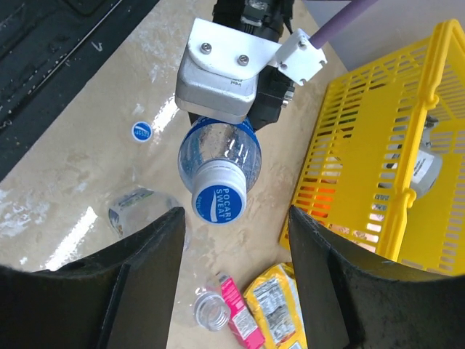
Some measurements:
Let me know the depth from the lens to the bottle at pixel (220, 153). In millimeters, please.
173 mm
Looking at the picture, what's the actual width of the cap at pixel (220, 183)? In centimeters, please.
2.8 cm
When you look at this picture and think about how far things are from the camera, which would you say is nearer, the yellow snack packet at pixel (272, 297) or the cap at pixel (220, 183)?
the cap
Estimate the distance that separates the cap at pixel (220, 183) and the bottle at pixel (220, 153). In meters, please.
0.031 m
